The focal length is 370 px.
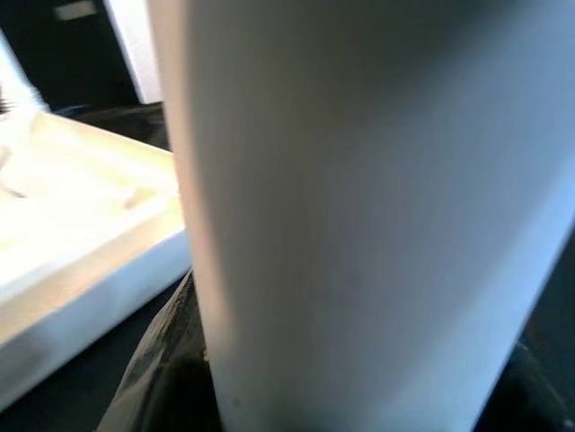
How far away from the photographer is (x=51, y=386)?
204 mm

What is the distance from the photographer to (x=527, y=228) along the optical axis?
5.2 cm

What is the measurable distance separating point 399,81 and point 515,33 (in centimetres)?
1.4

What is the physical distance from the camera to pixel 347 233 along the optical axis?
4.8 centimetres

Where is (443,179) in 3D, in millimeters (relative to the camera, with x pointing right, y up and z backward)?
(20, 4, -46)

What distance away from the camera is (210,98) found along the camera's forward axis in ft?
0.151

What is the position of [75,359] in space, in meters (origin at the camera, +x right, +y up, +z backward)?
(-0.127, -0.088, -0.215)

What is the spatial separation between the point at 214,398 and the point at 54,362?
202mm

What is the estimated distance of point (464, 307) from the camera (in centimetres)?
5.4

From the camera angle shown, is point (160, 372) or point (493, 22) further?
point (160, 372)

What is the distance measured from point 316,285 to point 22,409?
0.227 m

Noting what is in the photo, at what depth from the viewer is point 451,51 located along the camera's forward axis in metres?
0.040

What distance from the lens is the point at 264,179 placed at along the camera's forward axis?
0.047 metres

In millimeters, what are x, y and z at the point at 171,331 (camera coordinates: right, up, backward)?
(-21, -21, -65)

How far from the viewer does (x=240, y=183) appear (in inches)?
1.92

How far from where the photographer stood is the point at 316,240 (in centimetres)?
4.9

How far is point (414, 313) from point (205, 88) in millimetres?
43

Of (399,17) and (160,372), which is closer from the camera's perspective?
(399,17)

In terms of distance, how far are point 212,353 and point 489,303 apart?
0.044 meters
